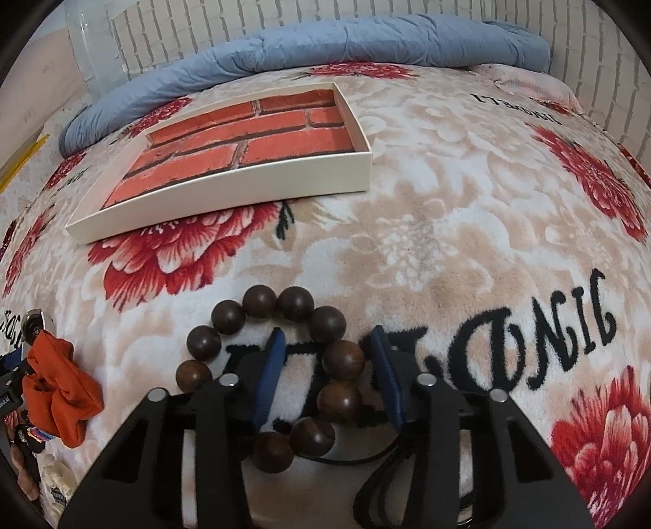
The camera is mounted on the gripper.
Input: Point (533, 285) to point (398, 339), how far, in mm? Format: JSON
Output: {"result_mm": 97}
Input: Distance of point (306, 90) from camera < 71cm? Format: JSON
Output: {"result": true}
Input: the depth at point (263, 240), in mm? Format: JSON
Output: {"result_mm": 167}
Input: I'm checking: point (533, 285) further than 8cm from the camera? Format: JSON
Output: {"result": true}
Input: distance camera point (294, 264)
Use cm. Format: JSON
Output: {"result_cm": 15}
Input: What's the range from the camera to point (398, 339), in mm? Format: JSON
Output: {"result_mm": 117}
